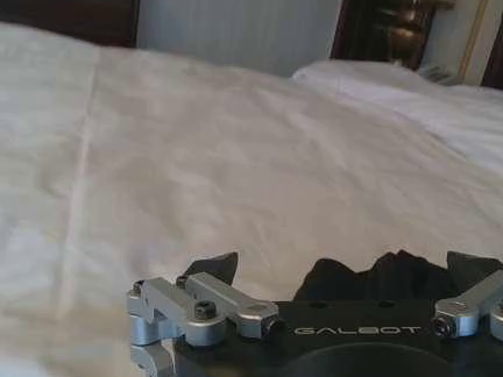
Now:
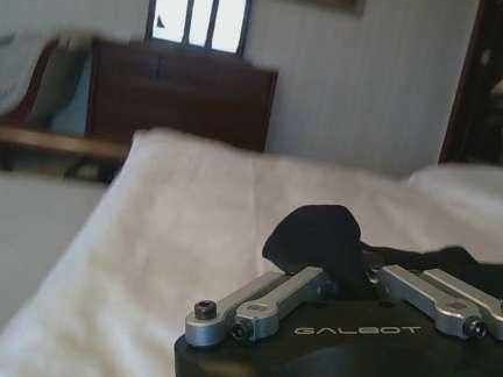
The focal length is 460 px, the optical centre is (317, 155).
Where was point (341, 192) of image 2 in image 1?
[213, 80]
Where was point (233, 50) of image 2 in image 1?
out of view
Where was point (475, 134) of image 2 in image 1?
[362, 42]
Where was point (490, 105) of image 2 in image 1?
[377, 8]
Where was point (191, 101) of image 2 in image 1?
[35, 0]
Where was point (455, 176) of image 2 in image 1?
[341, 69]
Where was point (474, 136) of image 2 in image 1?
[361, 44]
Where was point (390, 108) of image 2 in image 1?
[275, 15]
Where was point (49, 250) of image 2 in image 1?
out of view
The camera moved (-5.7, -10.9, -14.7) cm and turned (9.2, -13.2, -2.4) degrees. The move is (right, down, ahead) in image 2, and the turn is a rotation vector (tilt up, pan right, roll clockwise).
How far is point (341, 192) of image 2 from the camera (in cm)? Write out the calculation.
In image 1: (213, 80)
Lens distortion: small
Corrected for the turn = (213, 80) rotated by (-9.2, 13.2, 2.4) degrees = (323, 154)
Disparity in y = 154 − 192 = -38 px
Pixels from centre = 154 − 155 = -1 px
Depth = (focal length × move down − pixels from centre × move ahead) ÷ disparity = (460 × (-10.9) − (-1) × (-14.7)) ÷ (-38) = (-5014 − 14.7) ÷ (-38) = -5028.7 ÷ (-38) = 132.3 cm
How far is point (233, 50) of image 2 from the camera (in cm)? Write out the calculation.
In image 1: out of view, so can't triangulate
Estimated depth ≈ 337.1 cm
